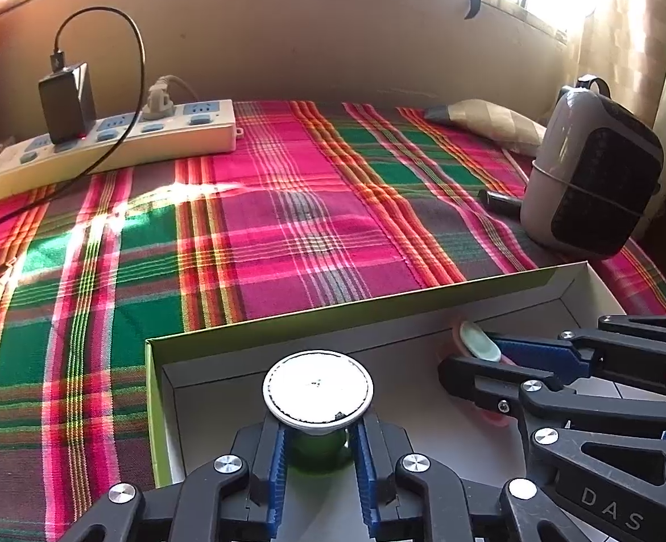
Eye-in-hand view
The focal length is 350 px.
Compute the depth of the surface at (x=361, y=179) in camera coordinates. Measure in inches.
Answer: 10.7 inches
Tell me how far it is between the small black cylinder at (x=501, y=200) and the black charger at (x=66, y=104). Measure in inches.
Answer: 14.9 inches
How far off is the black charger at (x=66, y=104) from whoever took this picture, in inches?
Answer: 8.1 inches
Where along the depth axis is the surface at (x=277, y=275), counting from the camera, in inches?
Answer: 7.2 inches
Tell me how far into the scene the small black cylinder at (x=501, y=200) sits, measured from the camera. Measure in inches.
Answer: 10.7 inches
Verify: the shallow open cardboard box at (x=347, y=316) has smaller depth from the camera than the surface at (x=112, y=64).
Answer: yes
